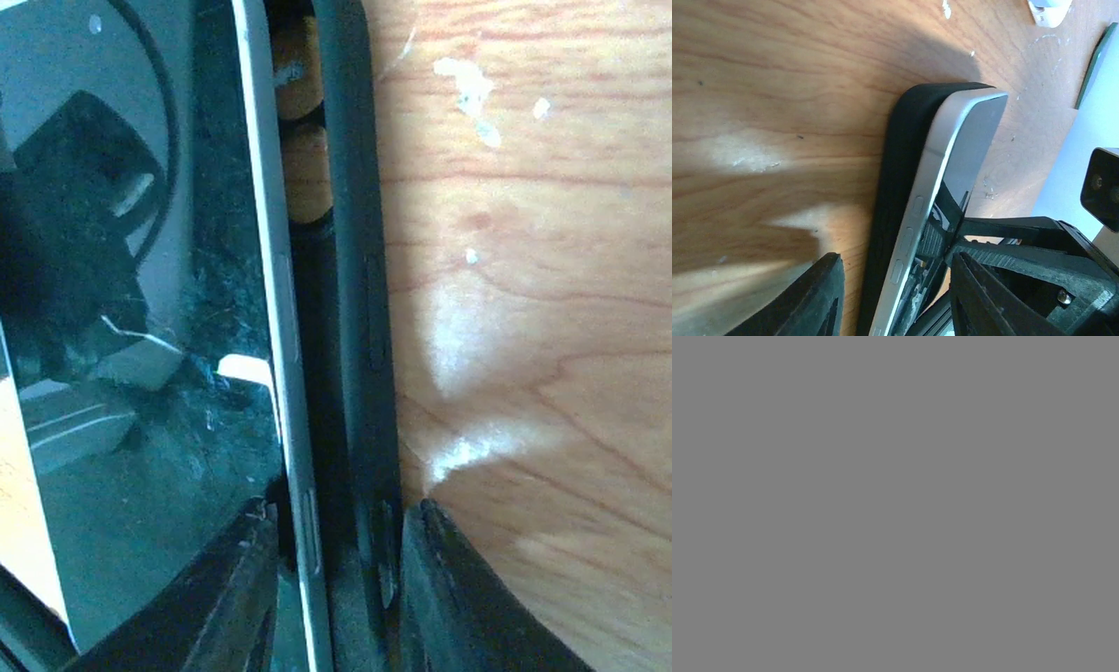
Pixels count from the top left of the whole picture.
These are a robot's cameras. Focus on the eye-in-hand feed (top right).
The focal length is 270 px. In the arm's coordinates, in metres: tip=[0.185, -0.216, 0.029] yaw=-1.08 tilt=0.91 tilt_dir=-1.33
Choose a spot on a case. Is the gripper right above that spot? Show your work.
Case: pixel (899, 175)
Where the gripper would land: (894, 266)
Gap right in the picture ≈ 0.014 m
Gap up in the picture ≈ 0.026 m
Picture right, in the arm's axes = (cos(yaw), sin(yaw)) = (cos(-1.08), sin(-1.08)) = (0.471, -0.882)
Picture up, in the arm's axes = (-sin(yaw), cos(yaw)) = (0.882, 0.471)
Move = gap right * picture right + gap up * picture up = 0.014 * (0.471, -0.882) + 0.026 * (0.882, 0.471) = (0.030, 0.000) m
Target = tip + move = (0.185, -0.216) + (0.030, 0.000) = (0.215, -0.216) m
Distance to move = sqrt(0.030^2 + 0.000^2) = 0.030 m
Lined up (within 0.02 m)? 0.030 >= 0.02, so no
